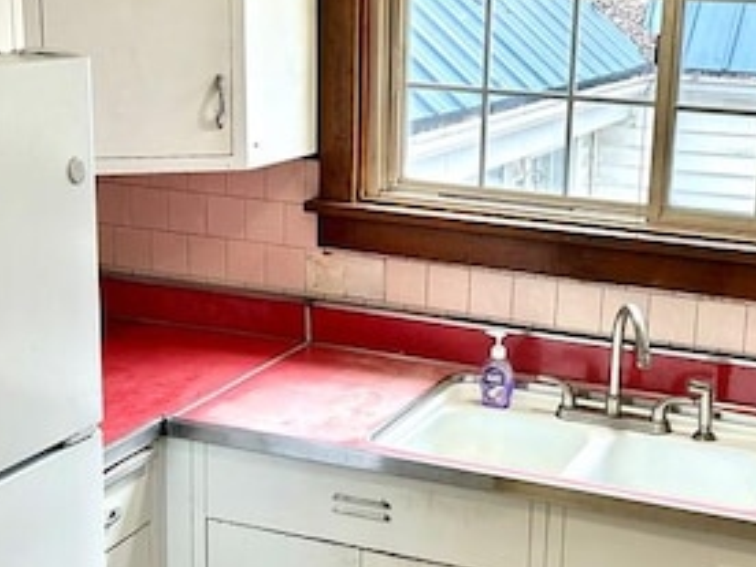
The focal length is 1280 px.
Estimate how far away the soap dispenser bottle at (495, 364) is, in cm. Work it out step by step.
Opposite edges: (493, 328), (499, 408)
True size ≈ 16.6 cm
Apparent size = √((499 − 493)² + (408 − 328)²) = 80 px
Depth = focal length × true size ÷ apparent size = 1280 × 16.6 ÷ 80 = 265.6 cm
